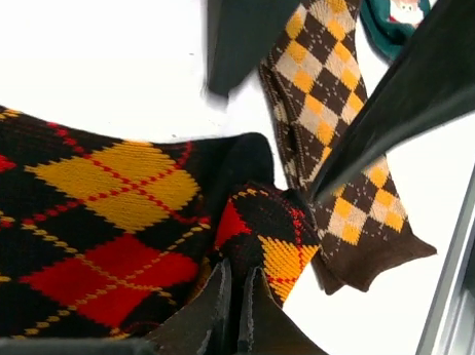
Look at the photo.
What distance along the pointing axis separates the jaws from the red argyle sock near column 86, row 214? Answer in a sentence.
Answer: The forward distance from the fingertips along the gripper's axis to the red argyle sock near column 86, row 214 is 0.9 cm.
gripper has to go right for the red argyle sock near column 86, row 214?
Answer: No
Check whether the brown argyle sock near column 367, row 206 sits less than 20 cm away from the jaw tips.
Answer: Yes
